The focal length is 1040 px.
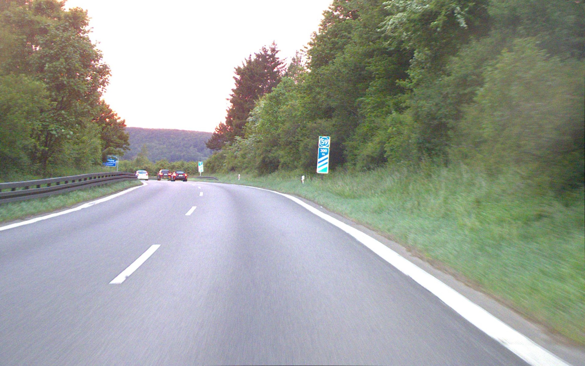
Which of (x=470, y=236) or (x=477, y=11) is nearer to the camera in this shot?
(x=470, y=236)

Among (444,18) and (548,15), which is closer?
(548,15)

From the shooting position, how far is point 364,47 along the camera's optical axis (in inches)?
2555

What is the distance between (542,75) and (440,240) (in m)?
12.5

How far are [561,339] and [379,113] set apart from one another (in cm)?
4878

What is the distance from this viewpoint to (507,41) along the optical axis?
119ft

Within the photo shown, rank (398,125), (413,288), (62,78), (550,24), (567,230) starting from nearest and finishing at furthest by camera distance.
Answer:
(413,288), (567,230), (550,24), (398,125), (62,78)

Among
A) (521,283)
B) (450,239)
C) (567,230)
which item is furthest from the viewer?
(450,239)

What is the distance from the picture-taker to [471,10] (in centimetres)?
3724

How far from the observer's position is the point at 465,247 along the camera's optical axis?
622 inches

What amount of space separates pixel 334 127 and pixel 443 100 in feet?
113

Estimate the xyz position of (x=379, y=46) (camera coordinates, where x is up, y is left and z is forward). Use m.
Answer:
(7.13, -4.83, 56.49)

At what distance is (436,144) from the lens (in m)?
37.5

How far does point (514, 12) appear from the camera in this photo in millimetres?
35185

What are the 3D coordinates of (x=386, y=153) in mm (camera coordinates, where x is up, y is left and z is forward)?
(1293, -4877, 52958)

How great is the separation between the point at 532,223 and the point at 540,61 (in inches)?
462

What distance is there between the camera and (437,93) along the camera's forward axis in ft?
123

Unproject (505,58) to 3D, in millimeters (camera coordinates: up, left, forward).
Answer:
(4145, -7419, 35937)

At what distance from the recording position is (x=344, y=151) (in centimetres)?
7308

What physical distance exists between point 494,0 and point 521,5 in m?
2.89

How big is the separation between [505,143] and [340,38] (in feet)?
151

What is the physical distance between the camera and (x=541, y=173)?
21701mm

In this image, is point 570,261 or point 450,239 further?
point 450,239
